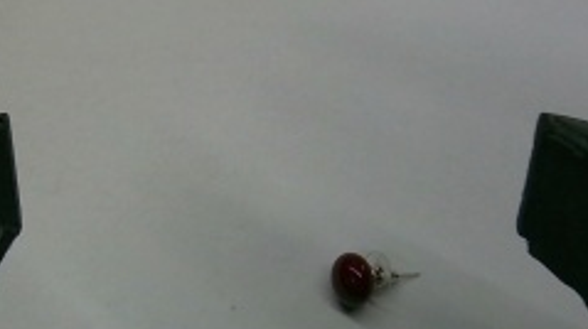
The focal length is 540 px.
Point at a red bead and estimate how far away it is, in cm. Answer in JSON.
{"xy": [350, 271], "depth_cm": 12.0}
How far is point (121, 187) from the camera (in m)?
0.152
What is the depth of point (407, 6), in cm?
17.9
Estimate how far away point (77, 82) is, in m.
0.181
